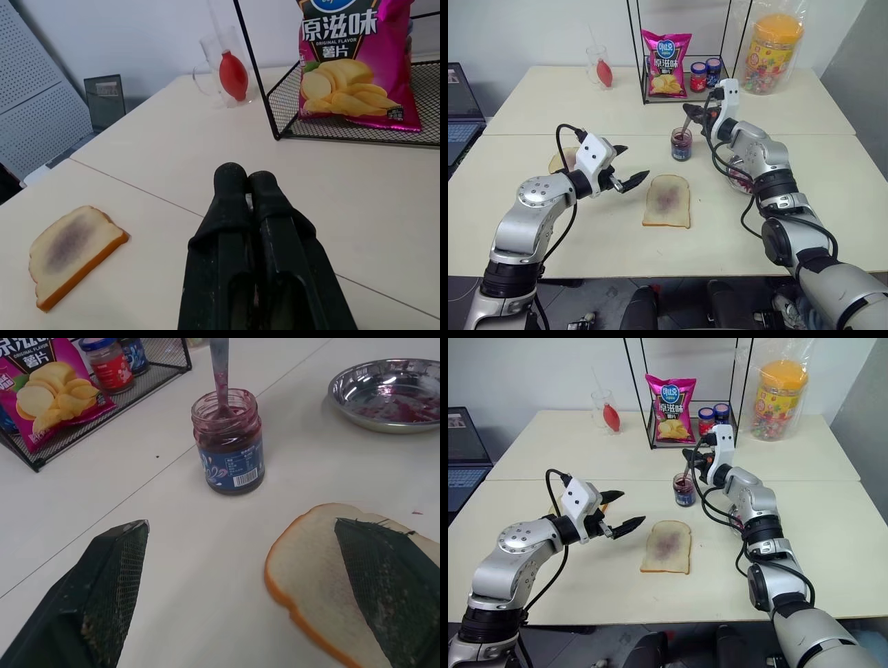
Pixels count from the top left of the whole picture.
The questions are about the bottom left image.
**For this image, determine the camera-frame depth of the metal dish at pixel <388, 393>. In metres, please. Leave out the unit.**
0.311

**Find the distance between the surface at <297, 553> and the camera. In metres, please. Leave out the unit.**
0.193

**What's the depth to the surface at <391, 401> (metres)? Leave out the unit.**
0.302

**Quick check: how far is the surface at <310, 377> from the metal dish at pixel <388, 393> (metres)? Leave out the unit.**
0.116

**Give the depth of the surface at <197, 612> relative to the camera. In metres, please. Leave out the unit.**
0.194

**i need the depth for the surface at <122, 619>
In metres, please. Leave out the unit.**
0.075

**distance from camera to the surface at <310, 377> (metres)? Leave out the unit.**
0.390

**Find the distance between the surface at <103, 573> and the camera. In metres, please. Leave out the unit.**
0.065

